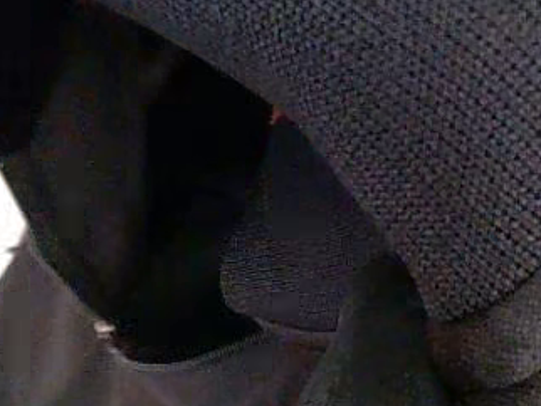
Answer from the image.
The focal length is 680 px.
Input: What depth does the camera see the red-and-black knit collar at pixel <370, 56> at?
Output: 58 mm
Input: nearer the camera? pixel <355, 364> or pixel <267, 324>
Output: pixel <355, 364>
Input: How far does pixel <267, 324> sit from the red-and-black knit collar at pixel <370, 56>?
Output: 82 mm
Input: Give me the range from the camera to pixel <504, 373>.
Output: 58 mm
